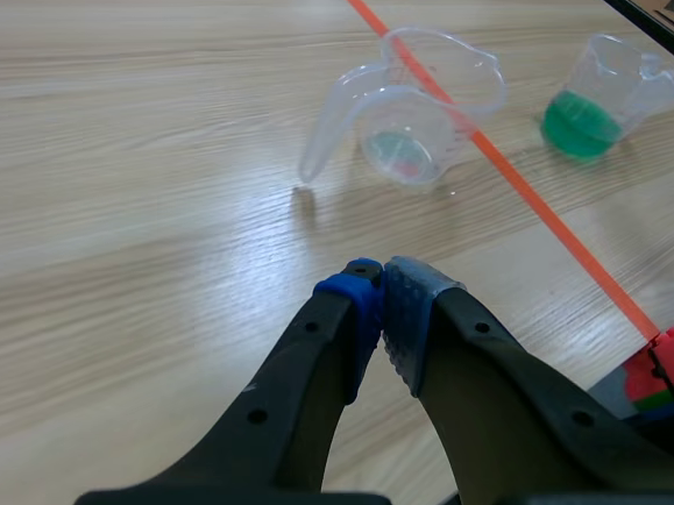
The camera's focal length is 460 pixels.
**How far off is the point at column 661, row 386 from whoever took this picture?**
approximately 32.5 cm

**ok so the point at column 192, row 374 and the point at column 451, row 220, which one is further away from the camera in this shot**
the point at column 451, row 220

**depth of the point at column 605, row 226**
approximately 40.6 cm

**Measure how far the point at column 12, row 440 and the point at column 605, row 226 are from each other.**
approximately 45.0 cm

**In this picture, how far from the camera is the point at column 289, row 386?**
approximately 7.3 cm

